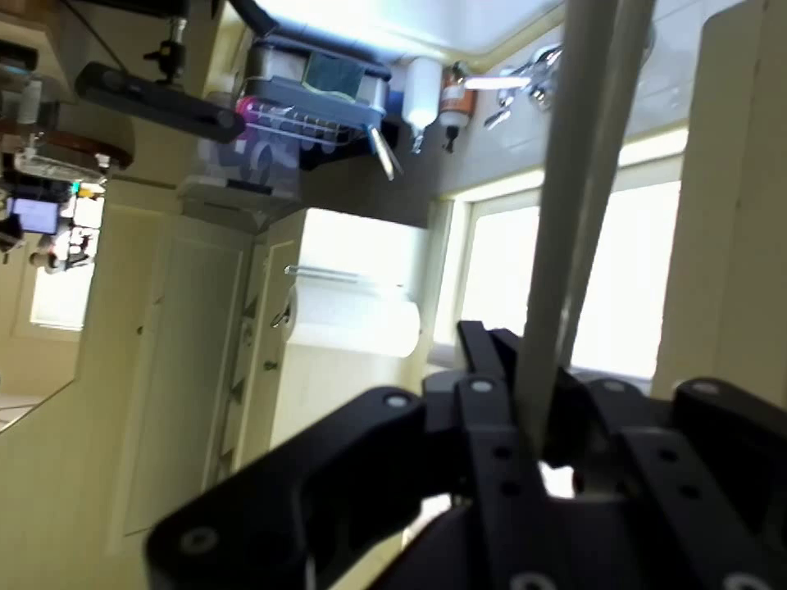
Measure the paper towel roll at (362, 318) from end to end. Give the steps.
Actual size ≈ 31.3 cm
Opposite edges: (286, 309), (419, 325)
Size in the image = sqrt((419 - 286)^2 + (325 - 309)^2) = 134 px
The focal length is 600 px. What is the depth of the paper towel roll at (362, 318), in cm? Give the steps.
Depth = focal length * actual size / size in the image = 600 * 31.3 / 134 = 140.1 cm
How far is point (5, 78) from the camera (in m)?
1.701
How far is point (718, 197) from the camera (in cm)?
34.3
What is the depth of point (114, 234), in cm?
200.5
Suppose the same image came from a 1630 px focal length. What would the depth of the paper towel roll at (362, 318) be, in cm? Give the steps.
Depth = focal length * actual size / size in the image = 1630 * 31.3 / 134 = 380.7 cm
